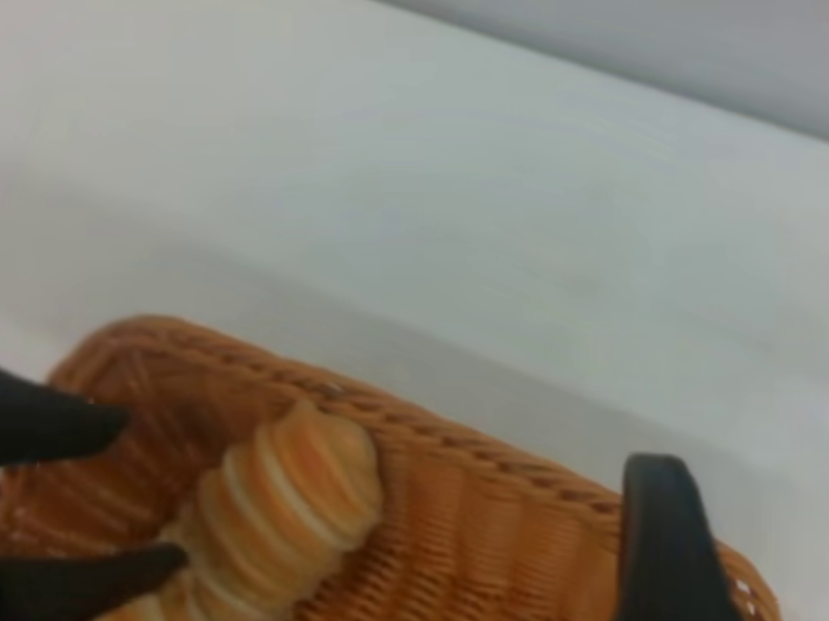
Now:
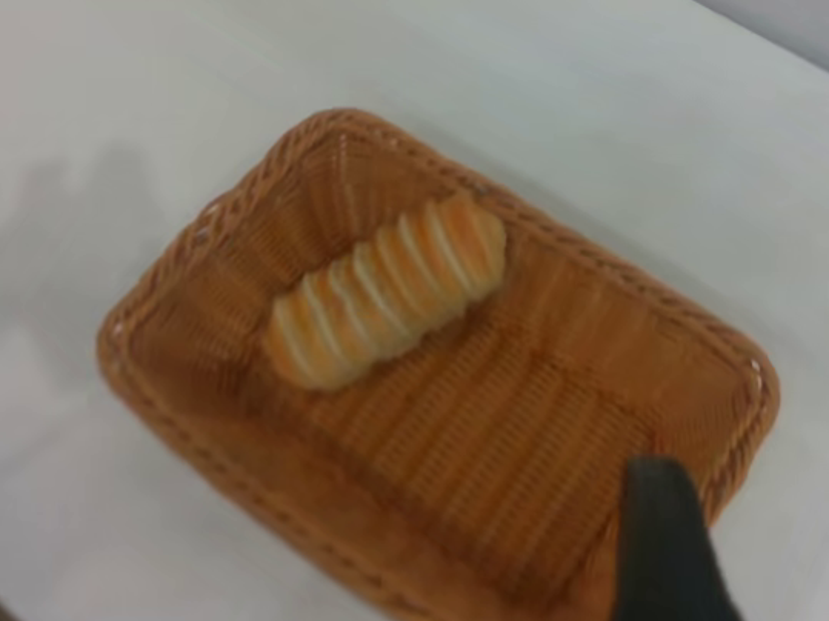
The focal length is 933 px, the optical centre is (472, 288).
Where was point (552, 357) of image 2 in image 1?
[478, 582]
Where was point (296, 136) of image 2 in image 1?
[65, 370]
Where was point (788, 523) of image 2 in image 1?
out of view
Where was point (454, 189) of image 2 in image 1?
[294, 398]
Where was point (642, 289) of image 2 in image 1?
[566, 495]
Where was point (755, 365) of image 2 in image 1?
[743, 586]
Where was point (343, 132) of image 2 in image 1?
[135, 350]
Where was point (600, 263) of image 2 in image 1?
[504, 467]
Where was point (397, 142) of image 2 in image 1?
[207, 350]
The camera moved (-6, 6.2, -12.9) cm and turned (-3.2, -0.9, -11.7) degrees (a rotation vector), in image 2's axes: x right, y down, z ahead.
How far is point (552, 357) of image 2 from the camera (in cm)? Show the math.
In image 1: (478, 582)
Lens distortion: small
Corrected for the turn = (478, 582) rotated by (3.2, 0.9, 11.7) degrees = (439, 523)
Parallax in y = 523 - 357 = 166 px
Pixels from centre = 523 - 288 = 235 px
Depth = (focal length * move down - pixels from centre * move ahead) / parallax = (933 * 6.2 - 235 * (-12.9)) / 166 = (5784.6 - (-3031.5)) / 166 = 8816.1 / 166 = 53.1 cm
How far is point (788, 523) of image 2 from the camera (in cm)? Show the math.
In image 1: out of view, so can't triangulate
Depth by eye ~ 50.9 cm
